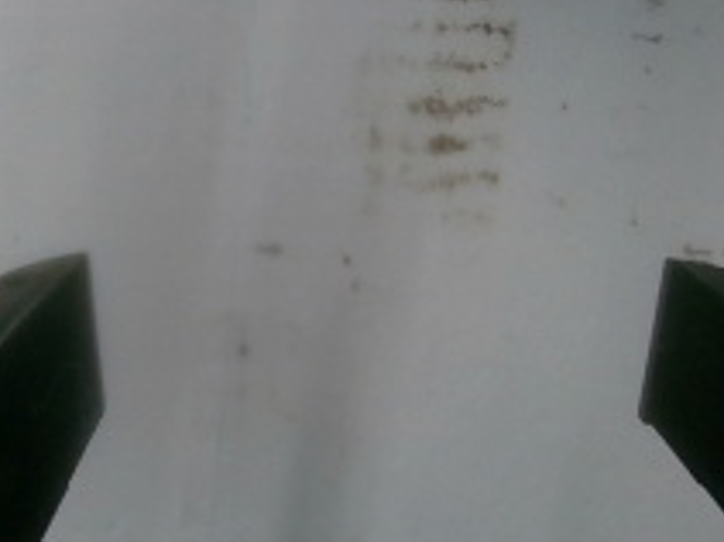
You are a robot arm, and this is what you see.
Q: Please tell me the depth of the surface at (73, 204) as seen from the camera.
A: 0.222 m.
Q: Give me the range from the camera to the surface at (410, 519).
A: 0.227 m.
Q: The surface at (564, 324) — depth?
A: 0.226 m.
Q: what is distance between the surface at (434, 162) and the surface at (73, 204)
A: 0.110 m.
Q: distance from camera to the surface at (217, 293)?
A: 0.223 m.
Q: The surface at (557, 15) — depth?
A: 0.222 m.
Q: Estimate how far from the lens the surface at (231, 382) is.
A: 0.225 m.
